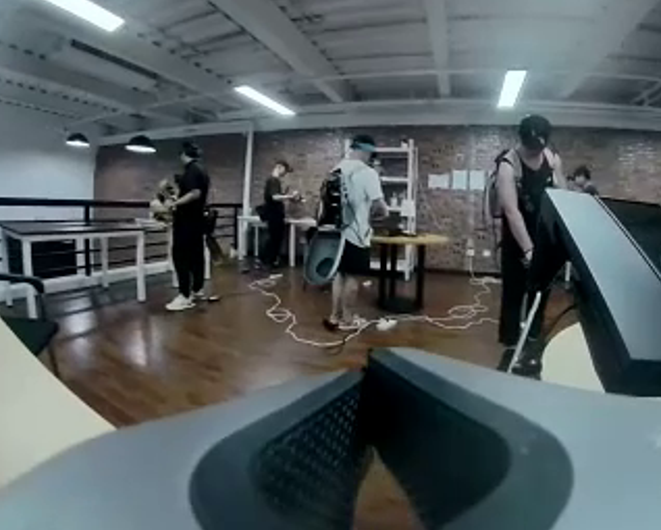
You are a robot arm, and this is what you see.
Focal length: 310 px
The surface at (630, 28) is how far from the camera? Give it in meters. around 1.40 metres
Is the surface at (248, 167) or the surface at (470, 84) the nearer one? the surface at (470, 84)
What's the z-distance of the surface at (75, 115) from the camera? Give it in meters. around 4.52 metres
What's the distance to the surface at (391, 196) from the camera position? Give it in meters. around 4.48 metres
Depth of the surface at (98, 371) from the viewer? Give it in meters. around 1.73 metres
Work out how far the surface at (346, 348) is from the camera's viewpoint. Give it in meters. around 2.36 metres
